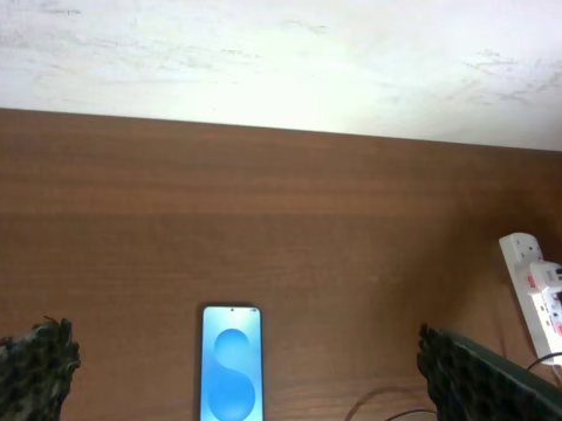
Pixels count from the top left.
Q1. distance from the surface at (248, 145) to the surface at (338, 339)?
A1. 312 millimeters.

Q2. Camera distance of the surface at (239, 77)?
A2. 501 millimeters.

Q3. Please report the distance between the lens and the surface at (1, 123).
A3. 474 millimeters.

